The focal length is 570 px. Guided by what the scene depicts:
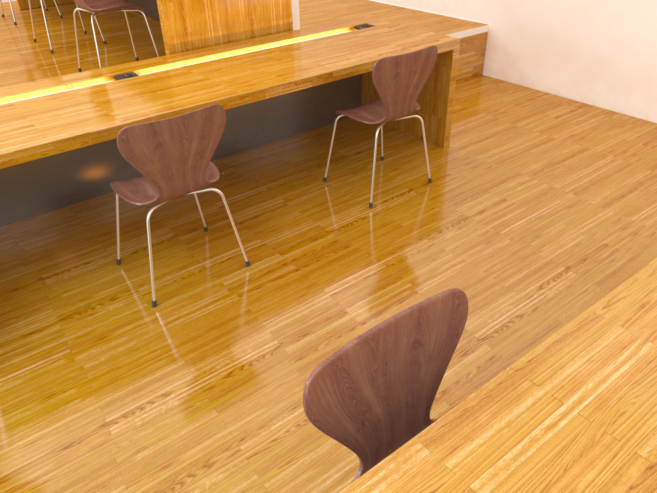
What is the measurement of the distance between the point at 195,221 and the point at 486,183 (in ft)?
4.82

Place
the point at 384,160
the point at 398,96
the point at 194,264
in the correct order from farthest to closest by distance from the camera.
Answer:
the point at 384,160 → the point at 398,96 → the point at 194,264

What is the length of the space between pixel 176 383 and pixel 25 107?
50.0 inches

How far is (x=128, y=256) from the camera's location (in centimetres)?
242

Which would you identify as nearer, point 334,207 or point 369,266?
point 369,266

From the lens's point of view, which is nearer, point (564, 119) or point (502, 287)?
point (502, 287)

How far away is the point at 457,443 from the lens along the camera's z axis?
2.90 ft

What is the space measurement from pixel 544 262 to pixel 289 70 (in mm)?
1389

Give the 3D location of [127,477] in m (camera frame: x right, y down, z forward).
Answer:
(-0.54, 0.62, 1.53)

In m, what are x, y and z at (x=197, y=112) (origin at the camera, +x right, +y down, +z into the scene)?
(-0.44, -0.45, 1.90)

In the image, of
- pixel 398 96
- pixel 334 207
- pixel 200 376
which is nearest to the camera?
pixel 200 376

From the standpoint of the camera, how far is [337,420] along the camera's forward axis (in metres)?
0.97

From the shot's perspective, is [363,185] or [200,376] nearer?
[200,376]

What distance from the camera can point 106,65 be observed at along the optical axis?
3.52 meters

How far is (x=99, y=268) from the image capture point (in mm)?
2350

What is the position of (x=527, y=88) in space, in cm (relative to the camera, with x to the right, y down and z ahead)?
(145, -116, 416)

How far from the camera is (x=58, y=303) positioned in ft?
7.09

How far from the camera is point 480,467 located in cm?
85

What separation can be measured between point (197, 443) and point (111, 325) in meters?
0.65

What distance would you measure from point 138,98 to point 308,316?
1.11 m

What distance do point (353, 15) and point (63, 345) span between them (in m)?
3.64

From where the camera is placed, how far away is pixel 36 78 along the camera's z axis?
332 cm

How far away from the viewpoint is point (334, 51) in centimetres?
283
